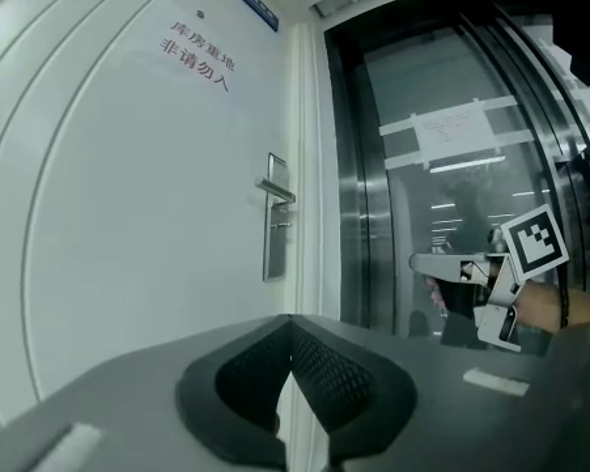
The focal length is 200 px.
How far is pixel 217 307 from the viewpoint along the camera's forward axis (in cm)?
36.0

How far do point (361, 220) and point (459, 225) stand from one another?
1.282 feet

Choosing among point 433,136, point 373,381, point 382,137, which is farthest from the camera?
point 382,137

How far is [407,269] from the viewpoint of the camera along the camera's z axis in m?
0.726

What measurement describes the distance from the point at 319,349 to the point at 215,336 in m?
0.048

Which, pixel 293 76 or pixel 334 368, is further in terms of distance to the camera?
pixel 293 76

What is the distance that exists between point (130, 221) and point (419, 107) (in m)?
1.126

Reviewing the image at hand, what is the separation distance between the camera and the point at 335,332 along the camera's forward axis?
8.8cm

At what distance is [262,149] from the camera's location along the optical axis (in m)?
0.479

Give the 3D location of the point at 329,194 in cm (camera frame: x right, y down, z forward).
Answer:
(12.5, -15.2, 70.0)

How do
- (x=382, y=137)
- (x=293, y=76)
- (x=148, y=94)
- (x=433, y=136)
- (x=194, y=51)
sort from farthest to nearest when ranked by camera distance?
(x=382, y=137) > (x=433, y=136) > (x=293, y=76) > (x=194, y=51) > (x=148, y=94)

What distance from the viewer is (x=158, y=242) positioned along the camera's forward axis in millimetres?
280

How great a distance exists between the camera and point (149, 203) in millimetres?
267

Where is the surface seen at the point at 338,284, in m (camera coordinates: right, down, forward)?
(0.160, 0.181, 0.720)

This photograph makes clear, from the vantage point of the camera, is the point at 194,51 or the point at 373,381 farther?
the point at 194,51

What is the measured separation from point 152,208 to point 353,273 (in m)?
0.683

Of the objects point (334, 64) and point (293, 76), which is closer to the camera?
point (293, 76)

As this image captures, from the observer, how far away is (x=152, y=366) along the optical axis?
5.5 cm

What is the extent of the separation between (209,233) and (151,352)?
12.48 inches

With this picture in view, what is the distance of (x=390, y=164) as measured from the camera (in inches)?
31.62

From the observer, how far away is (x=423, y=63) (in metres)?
0.706

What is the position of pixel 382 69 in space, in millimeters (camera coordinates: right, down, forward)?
(507, -930, 842)

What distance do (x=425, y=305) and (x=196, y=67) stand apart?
102.4 centimetres
